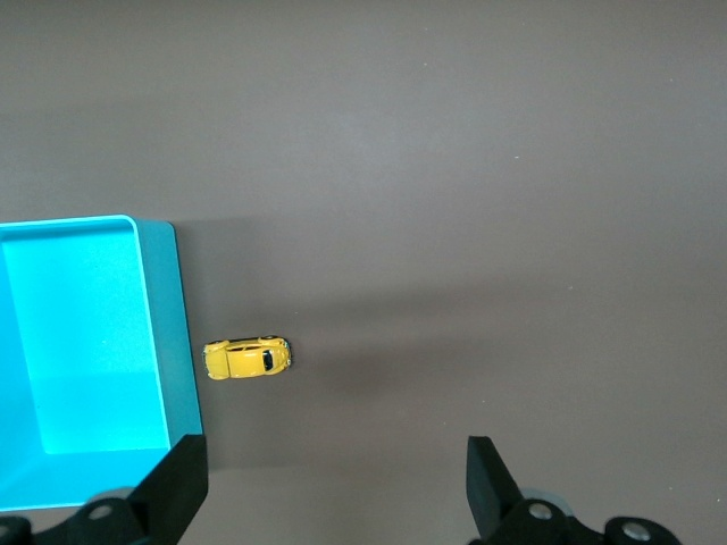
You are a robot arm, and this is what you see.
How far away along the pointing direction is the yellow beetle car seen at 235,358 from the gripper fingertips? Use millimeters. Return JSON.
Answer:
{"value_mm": 368}
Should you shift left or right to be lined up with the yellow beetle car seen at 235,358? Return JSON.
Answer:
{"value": "left"}
